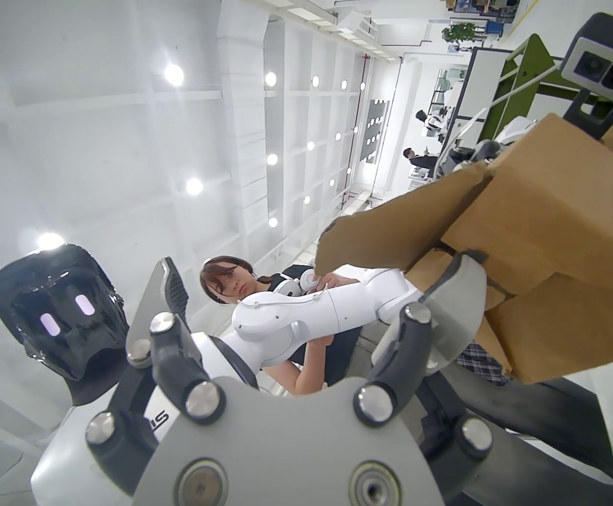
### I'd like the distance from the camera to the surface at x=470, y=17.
I'd say 3.09m.

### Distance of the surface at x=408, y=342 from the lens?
Looks like 0.07m.

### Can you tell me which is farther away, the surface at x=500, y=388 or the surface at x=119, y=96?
I think the surface at x=119, y=96.

